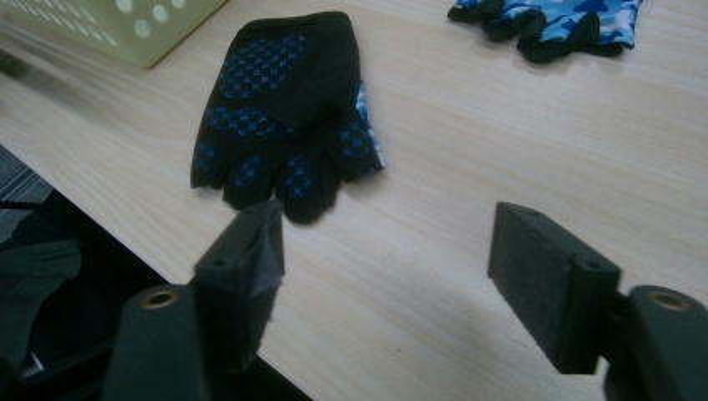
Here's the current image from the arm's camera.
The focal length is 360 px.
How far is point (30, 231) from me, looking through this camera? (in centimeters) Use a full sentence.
Seen from the camera, point (30, 231) lies at a depth of 31.2 centimeters.
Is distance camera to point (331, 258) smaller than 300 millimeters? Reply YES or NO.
YES
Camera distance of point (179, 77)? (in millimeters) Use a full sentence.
The estimated depth of point (179, 77) from the camera is 220 millimeters.
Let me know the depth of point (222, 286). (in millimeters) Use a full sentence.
Point (222, 286) lies at roughly 66 millimeters from the camera.
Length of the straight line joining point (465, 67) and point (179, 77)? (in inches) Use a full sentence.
As the crow flies, point (465, 67) to point (179, 77) is 6.6 inches.
